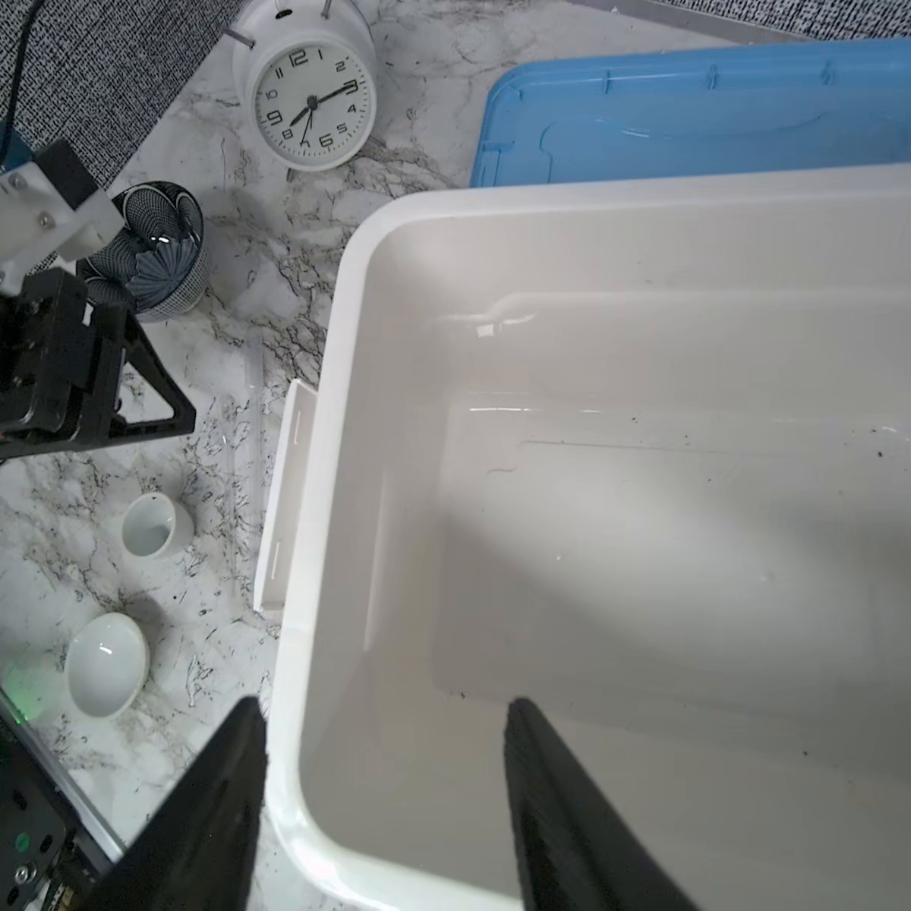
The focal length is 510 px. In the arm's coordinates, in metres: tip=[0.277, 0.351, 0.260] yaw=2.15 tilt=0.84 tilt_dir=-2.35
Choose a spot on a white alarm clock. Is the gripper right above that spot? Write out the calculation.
White alarm clock: at (303, 52)
Spot straight below the gripper: (468, 663)
Gap right in the picture ≈ -0.088 m
Gap up in the picture ≈ 0.384 m
Picture right, in the arm's axes = (cos(yaw), sin(yaw)) = (cos(2.15), sin(2.15)) = (-0.547, 0.837)
Picture up, in the arm's axes = (-sin(yaw), cos(yaw)) = (-0.837, -0.547)
Move = gap right × picture right + gap up × picture up = -0.088 × (-0.547, 0.837) + 0.384 × (-0.837, -0.547) = (-0.273, -0.284) m
New position = tip + move = (0.277, 0.351) + (-0.273, -0.284) = (0.004, 0.067) m
Length of the move = √((-0.273)² + (-0.284)²) = 0.394 m
Lined up (within 0.02 m)? 0.394 ≥ 0.02, so no
